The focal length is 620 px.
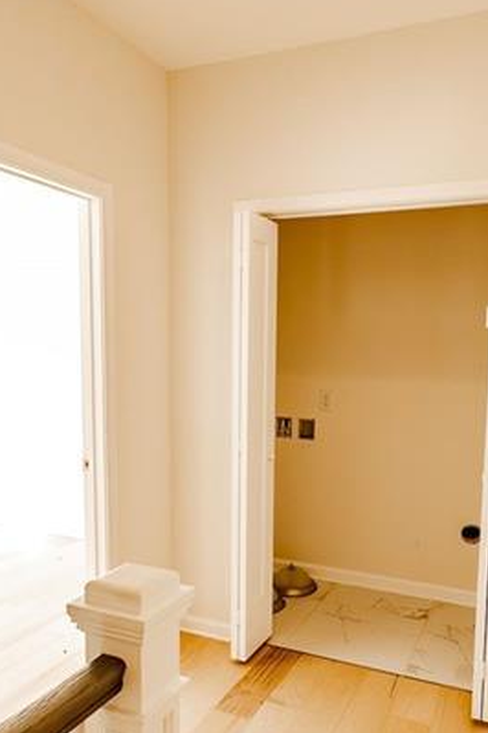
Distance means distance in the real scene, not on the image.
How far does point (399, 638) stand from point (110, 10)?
310 cm

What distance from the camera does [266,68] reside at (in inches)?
115

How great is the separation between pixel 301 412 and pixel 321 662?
1.60 metres

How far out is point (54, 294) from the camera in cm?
492

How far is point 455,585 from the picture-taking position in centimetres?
349

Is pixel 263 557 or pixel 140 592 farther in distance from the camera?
pixel 263 557

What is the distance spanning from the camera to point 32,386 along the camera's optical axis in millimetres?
5069

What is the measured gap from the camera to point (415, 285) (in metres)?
3.60

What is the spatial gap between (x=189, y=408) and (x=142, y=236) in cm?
85

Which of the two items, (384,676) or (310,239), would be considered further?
(310,239)

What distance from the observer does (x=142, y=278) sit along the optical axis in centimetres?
297

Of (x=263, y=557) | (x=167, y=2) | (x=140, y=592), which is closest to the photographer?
(x=140, y=592)

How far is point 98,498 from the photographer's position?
2.72 m

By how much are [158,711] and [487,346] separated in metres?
2.87

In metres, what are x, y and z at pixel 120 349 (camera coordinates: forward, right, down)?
(2.83, -0.55, -0.06)

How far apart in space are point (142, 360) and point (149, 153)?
0.96m

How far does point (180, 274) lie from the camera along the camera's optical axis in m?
3.15

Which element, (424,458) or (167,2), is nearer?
(167,2)

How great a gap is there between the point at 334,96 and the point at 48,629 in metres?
2.97

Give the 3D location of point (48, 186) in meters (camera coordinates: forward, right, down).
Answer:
(2.48, -0.73, -0.67)

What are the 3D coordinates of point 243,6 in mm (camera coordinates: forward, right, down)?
(2537, 5, -1375)

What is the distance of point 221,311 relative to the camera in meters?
3.06

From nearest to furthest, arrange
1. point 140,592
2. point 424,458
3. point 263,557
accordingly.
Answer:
point 140,592 < point 263,557 < point 424,458
